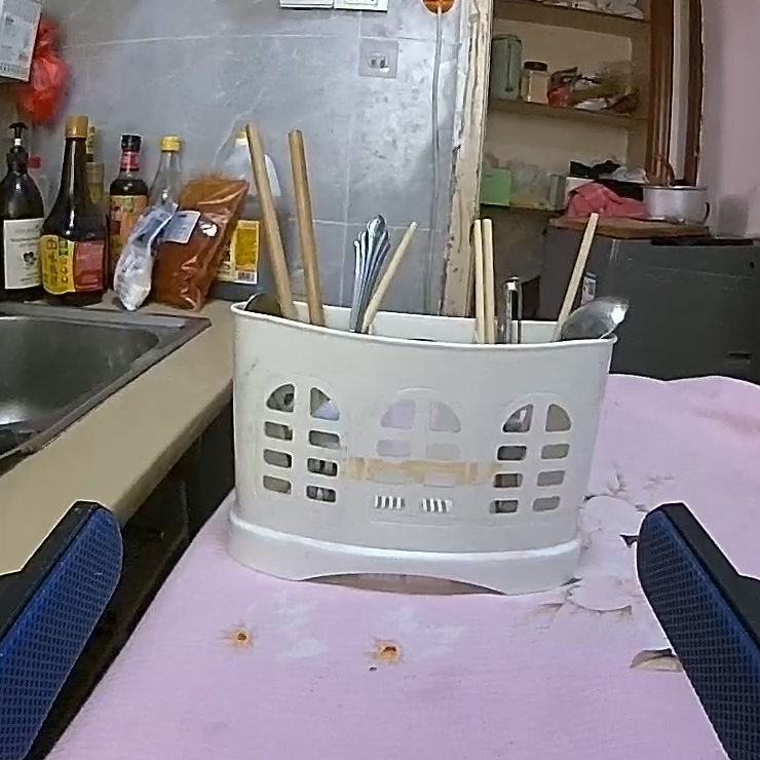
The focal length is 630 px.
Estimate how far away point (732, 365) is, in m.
1.35
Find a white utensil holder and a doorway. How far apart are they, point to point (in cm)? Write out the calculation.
White utensil holder: pixel (412, 450), depth ~ 27.3 cm
Doorway: pixel (635, 83), depth ~ 208.4 cm
Offset across the image ~ 136.4 cm
Depth offset = 208.4 - 27.3 = 181.1 cm
Total distance = sqrt(offset across the image**2 + depth offset**2) = sqrt(136.4**2 + 181.1**2) = 226.7 cm
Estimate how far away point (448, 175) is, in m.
0.95
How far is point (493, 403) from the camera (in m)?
0.27
